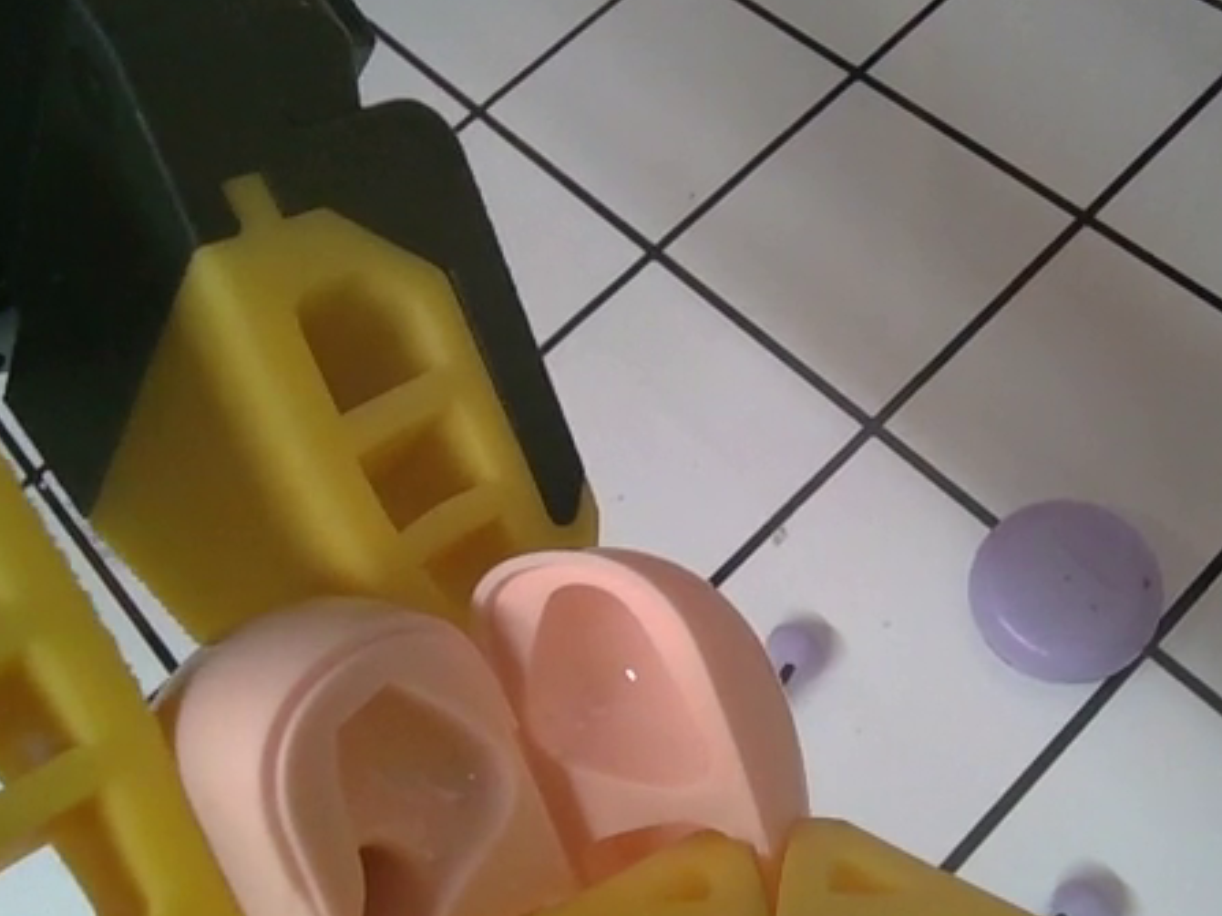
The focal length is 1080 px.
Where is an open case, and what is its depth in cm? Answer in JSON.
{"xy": [479, 769], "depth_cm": 8.3}
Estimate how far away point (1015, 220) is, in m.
0.349
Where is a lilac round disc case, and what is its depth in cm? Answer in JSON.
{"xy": [1070, 589], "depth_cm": 27.9}
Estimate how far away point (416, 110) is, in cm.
9.1
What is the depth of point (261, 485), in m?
0.084
